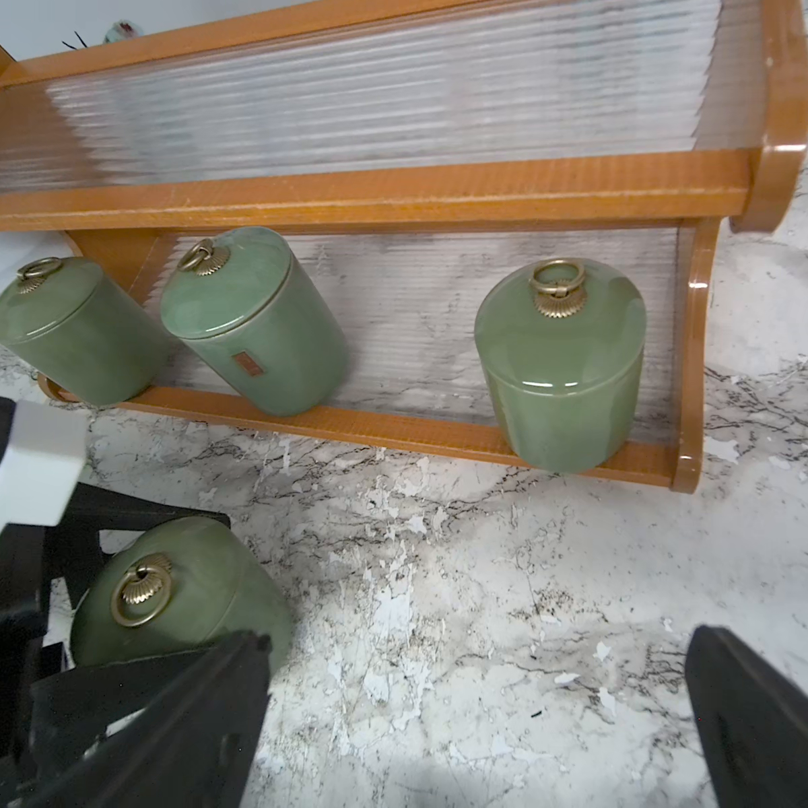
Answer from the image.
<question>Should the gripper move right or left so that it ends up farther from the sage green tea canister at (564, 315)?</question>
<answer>left</answer>
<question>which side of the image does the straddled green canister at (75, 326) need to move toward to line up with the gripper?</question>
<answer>right</answer>
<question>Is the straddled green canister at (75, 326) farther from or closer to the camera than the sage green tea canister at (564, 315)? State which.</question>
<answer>farther</answer>
